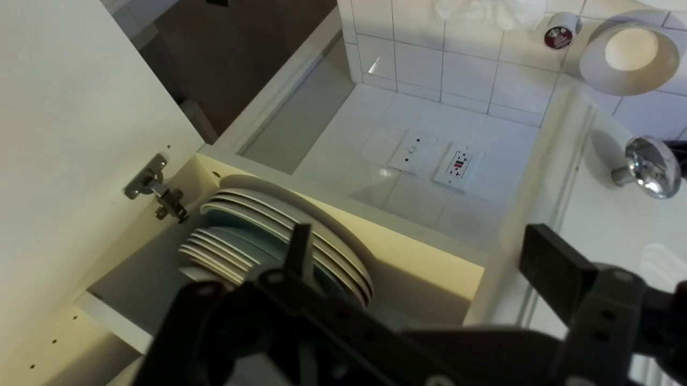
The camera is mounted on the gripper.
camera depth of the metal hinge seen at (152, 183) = 518 mm
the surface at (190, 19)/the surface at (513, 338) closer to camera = the surface at (513, 338)
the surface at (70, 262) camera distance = 451 mm
